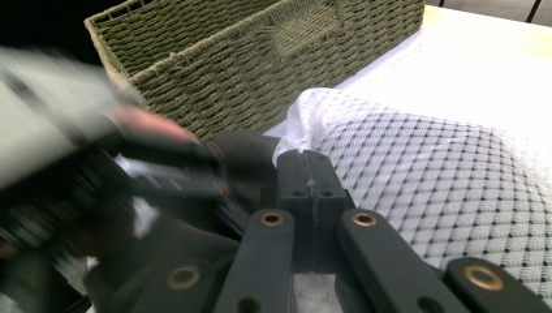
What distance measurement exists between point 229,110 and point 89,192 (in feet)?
0.605

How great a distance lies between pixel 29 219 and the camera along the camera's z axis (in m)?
0.109

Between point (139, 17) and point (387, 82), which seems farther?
point (139, 17)

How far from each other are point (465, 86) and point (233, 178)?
0.918ft

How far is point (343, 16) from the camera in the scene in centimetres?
31.0

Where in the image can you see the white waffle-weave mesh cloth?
(422, 162)

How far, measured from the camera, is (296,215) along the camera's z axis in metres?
0.081

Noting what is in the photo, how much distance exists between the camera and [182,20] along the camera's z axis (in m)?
0.456

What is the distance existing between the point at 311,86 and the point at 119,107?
27.2cm

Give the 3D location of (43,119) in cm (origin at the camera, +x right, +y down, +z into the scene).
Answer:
(-6.5, -1.1, 7.9)

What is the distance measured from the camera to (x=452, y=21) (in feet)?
1.357

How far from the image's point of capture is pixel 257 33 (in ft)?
0.874

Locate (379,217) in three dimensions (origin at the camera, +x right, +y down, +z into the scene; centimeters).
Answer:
(2.7, 1.6, 7.3)

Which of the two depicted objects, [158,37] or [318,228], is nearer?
[318,228]

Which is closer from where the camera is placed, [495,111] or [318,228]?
[318,228]

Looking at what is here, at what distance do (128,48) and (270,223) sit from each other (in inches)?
18.38

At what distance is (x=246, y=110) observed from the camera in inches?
11.90

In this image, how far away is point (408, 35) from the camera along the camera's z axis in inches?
15.23
